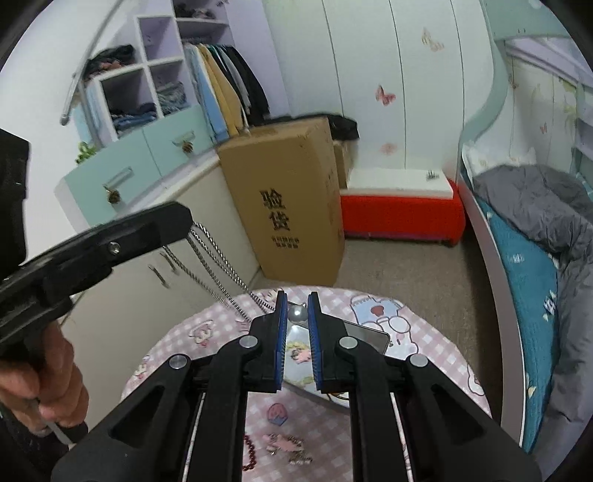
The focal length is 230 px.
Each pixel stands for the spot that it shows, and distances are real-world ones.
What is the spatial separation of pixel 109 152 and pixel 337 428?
0.952 m

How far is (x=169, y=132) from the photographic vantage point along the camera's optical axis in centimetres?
78.3

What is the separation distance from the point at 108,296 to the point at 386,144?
1.619 metres

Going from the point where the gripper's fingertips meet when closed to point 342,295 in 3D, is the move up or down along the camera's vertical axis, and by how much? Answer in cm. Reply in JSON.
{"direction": "down", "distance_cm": 4.9}

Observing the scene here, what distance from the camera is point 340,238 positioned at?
4.144 feet

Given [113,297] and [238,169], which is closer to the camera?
[113,297]

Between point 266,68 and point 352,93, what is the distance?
559 millimetres

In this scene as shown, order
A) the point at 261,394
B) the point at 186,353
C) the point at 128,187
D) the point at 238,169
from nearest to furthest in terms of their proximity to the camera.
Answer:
the point at 261,394 < the point at 186,353 < the point at 128,187 < the point at 238,169

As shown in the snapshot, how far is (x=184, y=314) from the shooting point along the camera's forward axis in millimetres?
841

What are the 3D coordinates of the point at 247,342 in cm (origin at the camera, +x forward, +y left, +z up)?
(7.8, 1.8, -3.7)

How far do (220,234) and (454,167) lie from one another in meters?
1.496

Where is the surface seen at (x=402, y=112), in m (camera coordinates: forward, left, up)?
(1.122, -0.649, 0.789)

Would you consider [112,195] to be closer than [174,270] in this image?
Yes

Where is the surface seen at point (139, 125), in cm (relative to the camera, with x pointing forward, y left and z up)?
(66.4, 61.7, 45.9)

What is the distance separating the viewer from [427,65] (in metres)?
0.855

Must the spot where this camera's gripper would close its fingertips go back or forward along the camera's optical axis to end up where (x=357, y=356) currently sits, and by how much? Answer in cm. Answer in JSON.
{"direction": "back", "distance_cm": 5.7}

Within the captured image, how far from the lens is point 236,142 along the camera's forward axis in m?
0.914

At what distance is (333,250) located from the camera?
1.134m

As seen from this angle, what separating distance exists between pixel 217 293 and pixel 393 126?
1.393m

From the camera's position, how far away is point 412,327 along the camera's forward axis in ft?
0.898

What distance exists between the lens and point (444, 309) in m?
0.959

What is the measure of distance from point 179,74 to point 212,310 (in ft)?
3.682

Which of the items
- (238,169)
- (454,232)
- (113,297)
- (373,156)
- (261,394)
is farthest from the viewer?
(373,156)

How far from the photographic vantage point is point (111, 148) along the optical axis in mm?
560

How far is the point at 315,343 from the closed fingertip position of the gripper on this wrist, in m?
0.047

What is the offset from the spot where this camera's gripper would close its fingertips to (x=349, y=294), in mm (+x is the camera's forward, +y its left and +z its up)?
(224, -85, -47)
